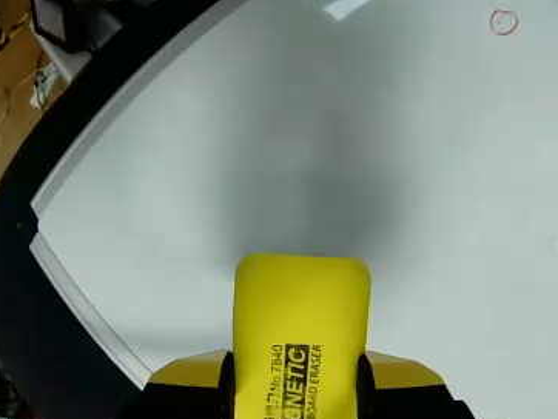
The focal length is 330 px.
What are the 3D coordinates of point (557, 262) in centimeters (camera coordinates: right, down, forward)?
(19.6, 3.7, 16.5)

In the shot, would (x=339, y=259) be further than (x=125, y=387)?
No

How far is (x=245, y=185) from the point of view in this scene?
0.182m

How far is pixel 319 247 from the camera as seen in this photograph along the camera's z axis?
177 mm

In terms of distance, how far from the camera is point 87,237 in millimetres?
187

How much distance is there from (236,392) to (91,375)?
0.504 ft

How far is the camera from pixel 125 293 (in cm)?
18.2

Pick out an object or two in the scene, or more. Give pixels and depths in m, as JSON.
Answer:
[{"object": "eraser", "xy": [299, 370], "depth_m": 0.103}]

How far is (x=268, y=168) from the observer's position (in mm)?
182

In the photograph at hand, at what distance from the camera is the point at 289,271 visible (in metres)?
0.111

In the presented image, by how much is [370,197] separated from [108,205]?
0.526ft

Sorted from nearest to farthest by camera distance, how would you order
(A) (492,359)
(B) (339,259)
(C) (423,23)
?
(B) (339,259) < (A) (492,359) < (C) (423,23)

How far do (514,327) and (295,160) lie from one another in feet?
0.596

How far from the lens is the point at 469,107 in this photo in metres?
0.178

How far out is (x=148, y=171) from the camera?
18.7cm

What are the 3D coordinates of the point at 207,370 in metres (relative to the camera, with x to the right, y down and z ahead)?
(-0.021, 0.046, 0.084)

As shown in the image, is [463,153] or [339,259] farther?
[463,153]

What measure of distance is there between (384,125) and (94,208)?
0.188m
